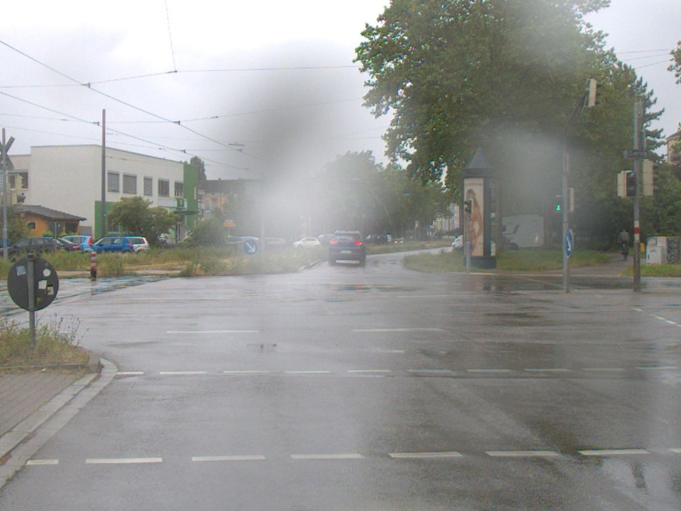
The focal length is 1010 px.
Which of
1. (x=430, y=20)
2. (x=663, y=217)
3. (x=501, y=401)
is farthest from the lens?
(x=663, y=217)

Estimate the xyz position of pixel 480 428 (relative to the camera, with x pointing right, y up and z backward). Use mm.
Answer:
(1087, -1285, -8073)

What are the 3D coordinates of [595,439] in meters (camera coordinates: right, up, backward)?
(1.90, -1.31, -7.82)

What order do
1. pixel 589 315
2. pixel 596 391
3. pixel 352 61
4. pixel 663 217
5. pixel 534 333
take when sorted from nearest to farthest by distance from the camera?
pixel 596 391, pixel 534 333, pixel 589 315, pixel 352 61, pixel 663 217

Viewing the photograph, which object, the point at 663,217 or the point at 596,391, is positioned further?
the point at 663,217

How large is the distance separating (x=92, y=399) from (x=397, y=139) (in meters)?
47.9

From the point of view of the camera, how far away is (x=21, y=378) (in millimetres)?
9913

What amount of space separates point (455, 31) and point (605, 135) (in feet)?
31.7

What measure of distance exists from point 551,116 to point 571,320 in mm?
35525

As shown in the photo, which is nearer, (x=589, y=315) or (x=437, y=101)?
(x=589, y=315)

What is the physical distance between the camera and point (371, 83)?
56540 mm

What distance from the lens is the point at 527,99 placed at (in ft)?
164

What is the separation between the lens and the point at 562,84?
4857cm

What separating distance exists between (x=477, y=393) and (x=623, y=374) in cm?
244

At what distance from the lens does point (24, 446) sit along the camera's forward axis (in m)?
6.91

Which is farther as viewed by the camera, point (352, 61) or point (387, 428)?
point (352, 61)

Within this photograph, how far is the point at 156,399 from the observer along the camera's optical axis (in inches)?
361

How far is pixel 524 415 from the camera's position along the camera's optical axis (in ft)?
28.6

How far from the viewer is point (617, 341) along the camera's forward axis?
1504cm

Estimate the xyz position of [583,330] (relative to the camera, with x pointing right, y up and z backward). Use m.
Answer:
(3.80, -1.11, -16.33)

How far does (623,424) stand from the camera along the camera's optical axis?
8485mm

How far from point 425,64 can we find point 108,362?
4032 centimetres

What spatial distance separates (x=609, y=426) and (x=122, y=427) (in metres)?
3.87
